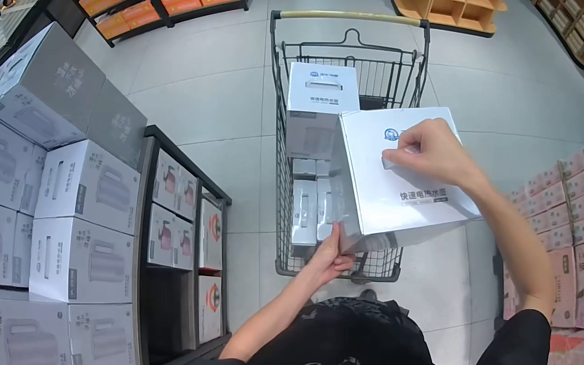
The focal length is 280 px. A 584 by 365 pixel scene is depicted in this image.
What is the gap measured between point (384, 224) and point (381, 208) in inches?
0.87

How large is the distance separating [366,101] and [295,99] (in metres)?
0.329

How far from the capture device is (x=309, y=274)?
523 millimetres

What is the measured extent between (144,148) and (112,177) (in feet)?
0.672

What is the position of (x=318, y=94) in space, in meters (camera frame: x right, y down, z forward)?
(0.071, -0.238, 0.729)

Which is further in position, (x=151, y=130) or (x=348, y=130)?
(x=151, y=130)

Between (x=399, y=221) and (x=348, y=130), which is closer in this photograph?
(x=399, y=221)

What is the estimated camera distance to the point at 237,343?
0.416 metres

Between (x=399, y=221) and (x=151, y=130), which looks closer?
(x=399, y=221)

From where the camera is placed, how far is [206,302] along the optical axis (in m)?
1.141

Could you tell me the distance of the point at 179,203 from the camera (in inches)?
39.45

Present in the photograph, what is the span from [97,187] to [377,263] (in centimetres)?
94.4

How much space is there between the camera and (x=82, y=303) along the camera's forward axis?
45.4cm

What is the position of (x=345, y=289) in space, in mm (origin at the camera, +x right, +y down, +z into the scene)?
(284, 560, 1388)

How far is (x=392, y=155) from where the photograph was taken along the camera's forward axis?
0.344 metres

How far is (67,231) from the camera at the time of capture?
1.501 ft

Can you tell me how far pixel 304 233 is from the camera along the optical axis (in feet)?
2.736

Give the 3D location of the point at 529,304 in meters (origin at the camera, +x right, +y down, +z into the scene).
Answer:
(0.320, 0.153, 0.249)

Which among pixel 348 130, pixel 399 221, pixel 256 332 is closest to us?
pixel 399 221

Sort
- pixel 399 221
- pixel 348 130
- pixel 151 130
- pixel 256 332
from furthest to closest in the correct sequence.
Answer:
pixel 151 130
pixel 256 332
pixel 348 130
pixel 399 221

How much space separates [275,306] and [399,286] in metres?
1.239

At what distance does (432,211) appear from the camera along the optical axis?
348mm

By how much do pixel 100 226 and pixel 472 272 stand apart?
69.04 inches
